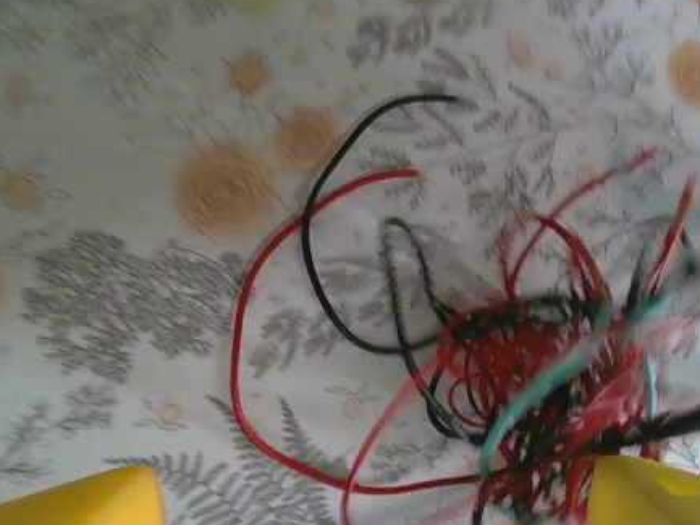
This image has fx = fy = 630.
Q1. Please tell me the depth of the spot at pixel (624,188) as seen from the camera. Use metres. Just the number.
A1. 0.312

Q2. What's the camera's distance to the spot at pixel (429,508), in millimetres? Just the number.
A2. 264

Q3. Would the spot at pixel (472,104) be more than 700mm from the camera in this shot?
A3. no

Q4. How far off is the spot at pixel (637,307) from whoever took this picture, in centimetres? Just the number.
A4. 30.4

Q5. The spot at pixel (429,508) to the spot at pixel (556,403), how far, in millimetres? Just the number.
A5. 71

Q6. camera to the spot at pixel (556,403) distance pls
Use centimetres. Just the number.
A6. 27.3

